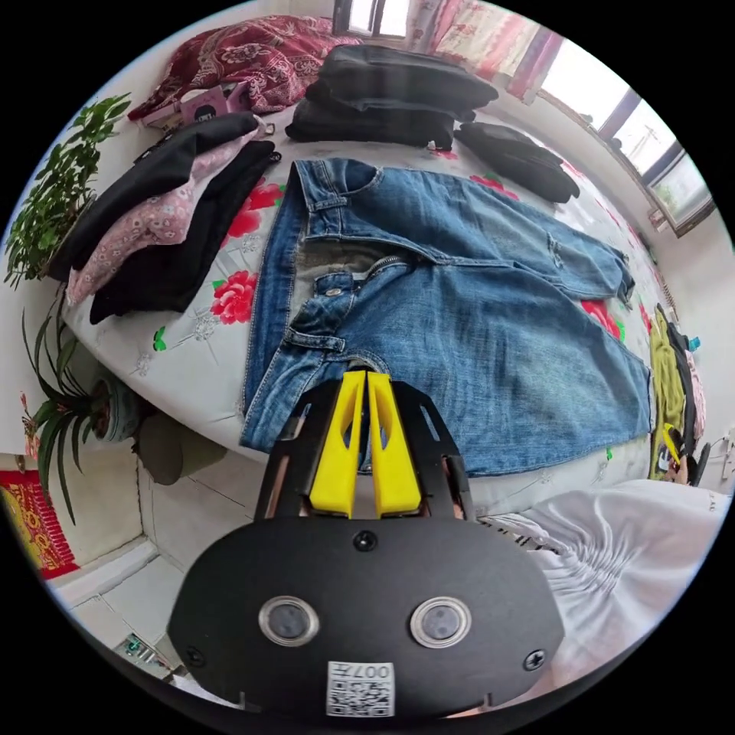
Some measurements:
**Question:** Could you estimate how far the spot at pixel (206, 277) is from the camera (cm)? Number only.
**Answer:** 23.8

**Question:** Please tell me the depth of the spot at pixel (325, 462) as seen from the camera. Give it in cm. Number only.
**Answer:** 7.3

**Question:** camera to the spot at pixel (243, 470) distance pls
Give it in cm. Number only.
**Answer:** 101.3

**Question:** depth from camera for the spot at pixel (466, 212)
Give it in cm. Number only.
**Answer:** 28.2

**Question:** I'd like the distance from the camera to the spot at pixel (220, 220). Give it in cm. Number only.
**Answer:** 22.7

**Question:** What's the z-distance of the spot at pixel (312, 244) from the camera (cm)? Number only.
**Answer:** 24.9

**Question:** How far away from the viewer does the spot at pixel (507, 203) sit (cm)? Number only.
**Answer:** 30.9

